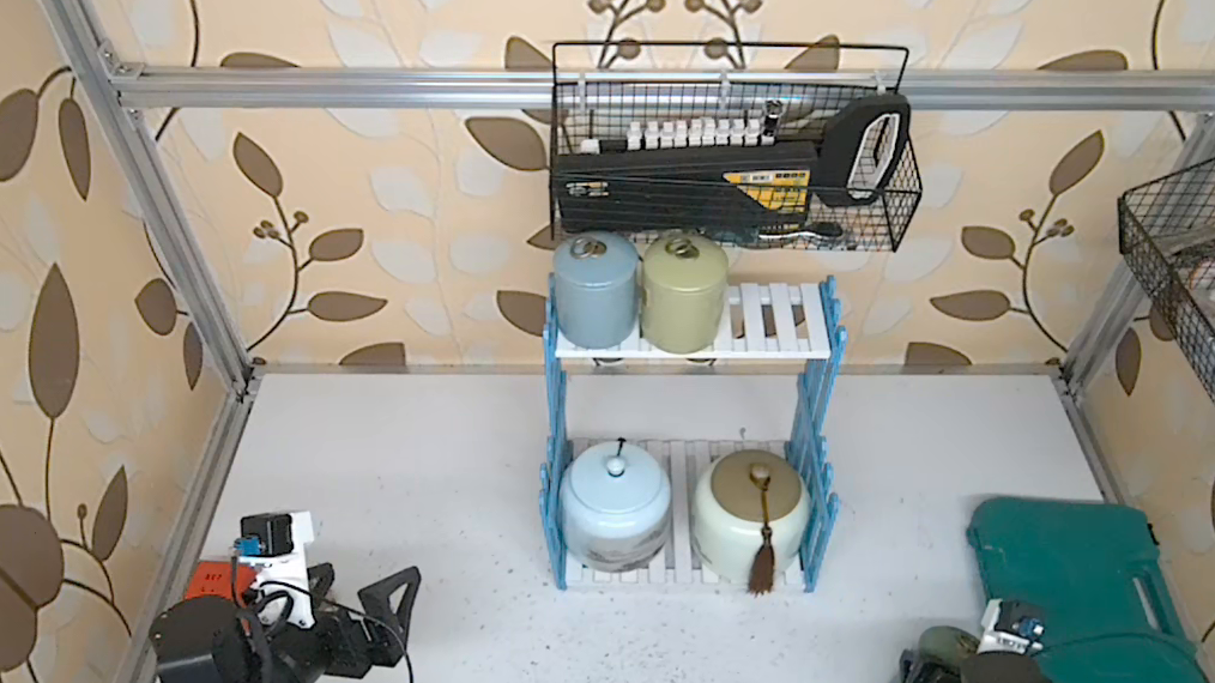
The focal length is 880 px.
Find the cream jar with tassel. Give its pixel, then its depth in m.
(749, 503), 0.937 m
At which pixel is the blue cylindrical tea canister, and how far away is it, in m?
(597, 273), 0.812 m
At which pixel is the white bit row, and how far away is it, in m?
(703, 132), 0.844 m
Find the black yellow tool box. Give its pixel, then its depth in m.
(719, 188), 0.840 m
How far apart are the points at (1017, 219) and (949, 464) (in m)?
0.341
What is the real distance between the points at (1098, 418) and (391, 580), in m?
1.022
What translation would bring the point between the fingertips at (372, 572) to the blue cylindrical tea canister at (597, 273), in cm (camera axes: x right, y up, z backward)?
20.2, 27.2, -2.1
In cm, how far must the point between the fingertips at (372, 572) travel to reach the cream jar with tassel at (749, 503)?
39.4
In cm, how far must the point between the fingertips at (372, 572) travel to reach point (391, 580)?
7.1
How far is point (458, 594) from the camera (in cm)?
100.8
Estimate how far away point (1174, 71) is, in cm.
92.9
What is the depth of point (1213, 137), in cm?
95.6
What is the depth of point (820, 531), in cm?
95.5
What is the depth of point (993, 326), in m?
1.207
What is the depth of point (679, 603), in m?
1.000
